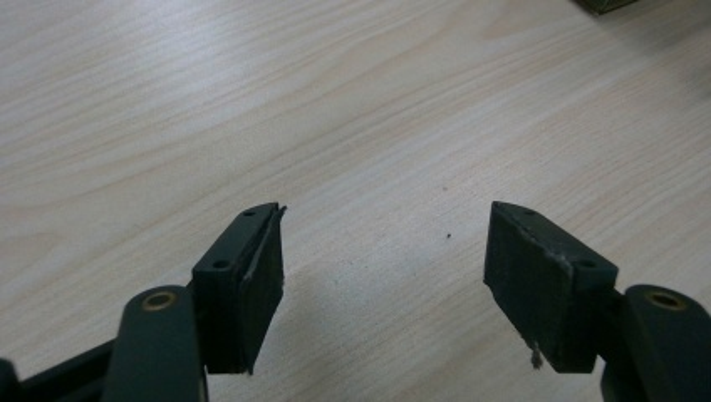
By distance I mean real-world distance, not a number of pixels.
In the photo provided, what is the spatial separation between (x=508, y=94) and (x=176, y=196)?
0.17m

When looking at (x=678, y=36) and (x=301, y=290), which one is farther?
(x=678, y=36)

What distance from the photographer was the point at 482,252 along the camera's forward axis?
14.8 centimetres

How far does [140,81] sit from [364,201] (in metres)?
0.13

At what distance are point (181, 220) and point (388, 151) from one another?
9.4 centimetres

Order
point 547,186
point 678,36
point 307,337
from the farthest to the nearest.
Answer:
1. point 678,36
2. point 547,186
3. point 307,337

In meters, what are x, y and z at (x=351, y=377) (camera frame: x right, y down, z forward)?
(-0.002, 0.061, 0.126)

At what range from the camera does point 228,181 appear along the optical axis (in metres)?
0.16

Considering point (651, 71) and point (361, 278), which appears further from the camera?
point (651, 71)

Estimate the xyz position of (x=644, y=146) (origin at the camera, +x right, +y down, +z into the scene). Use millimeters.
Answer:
(136, -26, 170)

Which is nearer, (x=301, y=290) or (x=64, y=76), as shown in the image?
(x=301, y=290)

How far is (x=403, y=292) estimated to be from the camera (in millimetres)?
140

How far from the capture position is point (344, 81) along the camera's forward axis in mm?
186

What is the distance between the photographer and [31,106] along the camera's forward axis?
0.580ft

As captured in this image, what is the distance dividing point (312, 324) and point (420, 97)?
0.12 metres

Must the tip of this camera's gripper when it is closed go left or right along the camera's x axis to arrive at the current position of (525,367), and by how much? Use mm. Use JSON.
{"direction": "right", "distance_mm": 51}

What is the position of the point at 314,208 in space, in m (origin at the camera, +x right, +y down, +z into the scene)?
(-0.018, 0.003, 0.155)

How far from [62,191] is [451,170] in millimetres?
172

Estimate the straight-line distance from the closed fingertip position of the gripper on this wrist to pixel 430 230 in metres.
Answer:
0.04

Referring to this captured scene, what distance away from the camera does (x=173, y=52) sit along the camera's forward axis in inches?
7.46

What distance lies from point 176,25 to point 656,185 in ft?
0.82

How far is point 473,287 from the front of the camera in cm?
14.1

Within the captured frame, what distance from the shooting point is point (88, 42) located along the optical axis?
0.19m

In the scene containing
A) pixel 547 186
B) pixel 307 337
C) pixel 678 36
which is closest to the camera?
pixel 307 337

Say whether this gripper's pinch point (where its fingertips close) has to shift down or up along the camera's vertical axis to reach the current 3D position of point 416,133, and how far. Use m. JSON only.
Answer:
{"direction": "up", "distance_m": 0.040}

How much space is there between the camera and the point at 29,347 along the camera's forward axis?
0.13 metres

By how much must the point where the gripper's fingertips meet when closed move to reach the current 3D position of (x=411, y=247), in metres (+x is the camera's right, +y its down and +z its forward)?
(0.013, 0.011, 0.035)
